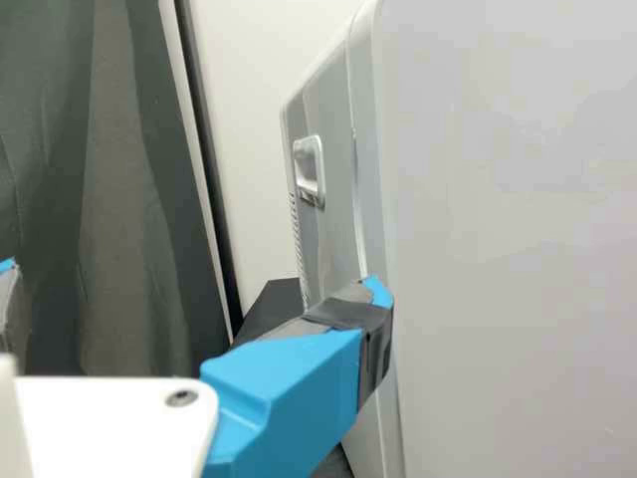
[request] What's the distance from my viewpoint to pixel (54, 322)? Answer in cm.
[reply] 117.2 cm.
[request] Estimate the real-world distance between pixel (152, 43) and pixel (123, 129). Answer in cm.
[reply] 28.3 cm.
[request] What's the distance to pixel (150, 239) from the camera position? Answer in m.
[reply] 1.325 m.
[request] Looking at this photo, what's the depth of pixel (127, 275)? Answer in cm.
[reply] 128.4 cm.
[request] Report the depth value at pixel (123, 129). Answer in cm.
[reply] 128.7 cm.
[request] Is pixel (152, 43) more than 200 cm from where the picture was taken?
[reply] No.
